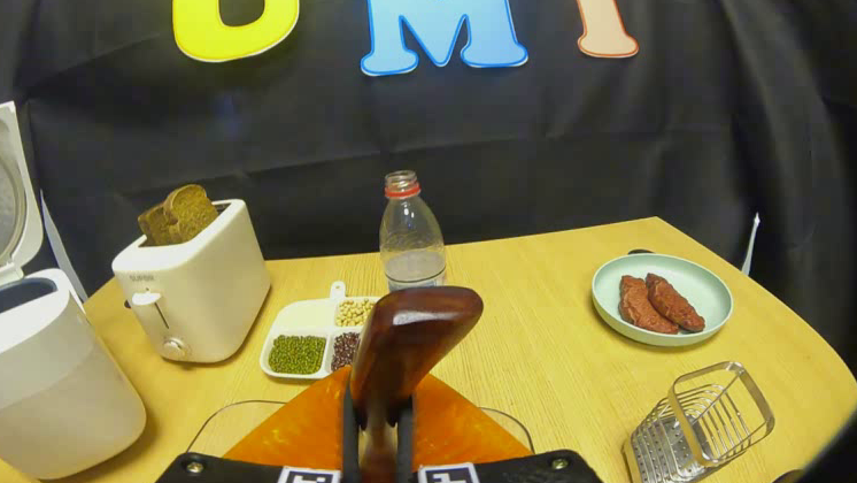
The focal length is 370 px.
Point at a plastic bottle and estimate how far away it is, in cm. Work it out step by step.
Location: (414, 261)
Edges: (380, 232), (438, 225)
Size in pixels = sqrt((438 - 380)**2 + (232 - 225)**2) = 58 px
Physical size ~ 5.6 cm
Depth = focal length * physical size / size in pixels = 370 * 5.6 / 58 = 35.7 cm
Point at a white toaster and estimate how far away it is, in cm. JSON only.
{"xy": [194, 284], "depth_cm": 36.2}
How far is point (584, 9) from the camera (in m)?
0.623
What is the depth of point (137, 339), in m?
0.458
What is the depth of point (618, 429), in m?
0.226
